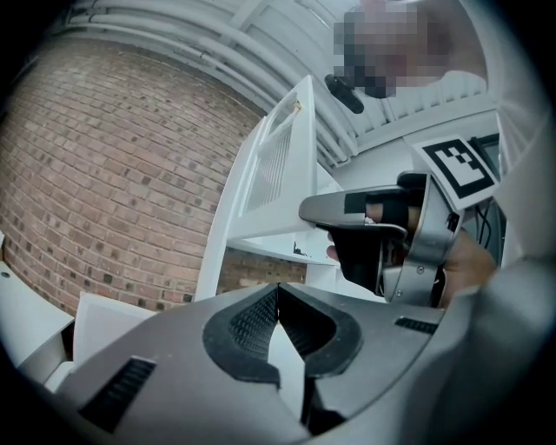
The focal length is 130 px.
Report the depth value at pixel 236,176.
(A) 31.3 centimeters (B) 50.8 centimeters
B
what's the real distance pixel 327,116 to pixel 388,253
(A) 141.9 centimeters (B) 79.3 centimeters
A
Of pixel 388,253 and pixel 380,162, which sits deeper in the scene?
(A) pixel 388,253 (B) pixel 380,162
B
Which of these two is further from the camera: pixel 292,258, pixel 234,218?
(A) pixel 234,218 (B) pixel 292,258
B
